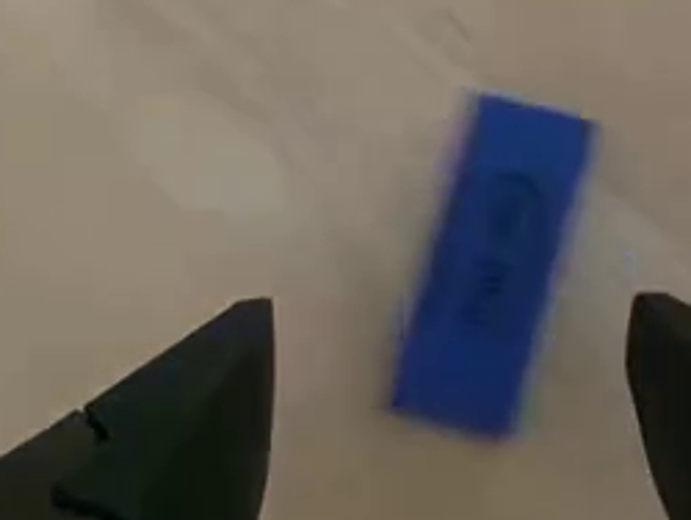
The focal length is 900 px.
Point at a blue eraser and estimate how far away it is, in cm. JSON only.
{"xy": [490, 261], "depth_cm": 14.1}
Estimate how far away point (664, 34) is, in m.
0.147
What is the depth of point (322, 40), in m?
0.153
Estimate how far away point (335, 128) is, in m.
0.151
